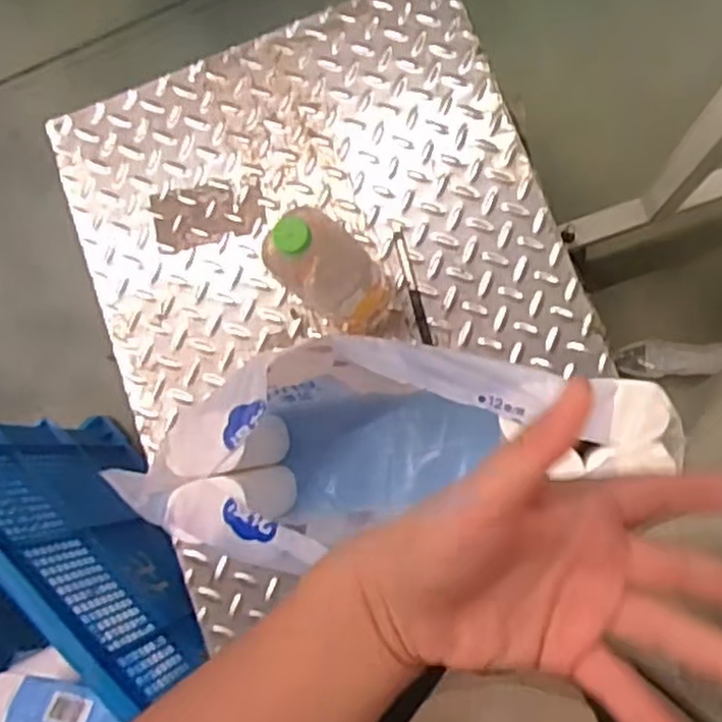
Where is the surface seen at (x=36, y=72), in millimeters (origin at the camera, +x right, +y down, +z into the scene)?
(-597, -539, 1476)

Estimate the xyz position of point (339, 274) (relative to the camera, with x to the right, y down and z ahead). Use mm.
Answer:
(-16, -76, 666)

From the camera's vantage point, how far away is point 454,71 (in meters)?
0.828

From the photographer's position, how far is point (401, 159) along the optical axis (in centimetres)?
83.3

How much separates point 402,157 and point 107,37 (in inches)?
37.79

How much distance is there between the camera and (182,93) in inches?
35.33

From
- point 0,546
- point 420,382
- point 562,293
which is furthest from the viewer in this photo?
point 0,546

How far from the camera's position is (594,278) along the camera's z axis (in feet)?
3.967

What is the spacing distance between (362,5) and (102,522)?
733 mm

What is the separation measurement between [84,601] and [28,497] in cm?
22.3

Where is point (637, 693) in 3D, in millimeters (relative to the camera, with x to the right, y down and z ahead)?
(103, 123, 274)

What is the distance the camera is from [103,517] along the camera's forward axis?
1086 millimetres

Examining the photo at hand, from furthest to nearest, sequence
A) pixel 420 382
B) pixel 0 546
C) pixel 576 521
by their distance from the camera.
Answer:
pixel 0 546 > pixel 420 382 > pixel 576 521

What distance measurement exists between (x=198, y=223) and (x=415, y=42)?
318 millimetres

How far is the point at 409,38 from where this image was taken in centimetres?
84.4

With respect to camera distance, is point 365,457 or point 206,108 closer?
point 365,457

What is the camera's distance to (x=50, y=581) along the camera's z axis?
0.913 metres

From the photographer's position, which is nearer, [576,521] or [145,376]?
[576,521]

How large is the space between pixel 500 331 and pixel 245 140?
362mm

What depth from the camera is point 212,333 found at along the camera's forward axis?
848 mm

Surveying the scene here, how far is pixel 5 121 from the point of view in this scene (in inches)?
56.72

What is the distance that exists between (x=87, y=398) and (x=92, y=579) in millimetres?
529

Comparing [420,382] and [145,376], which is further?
[145,376]
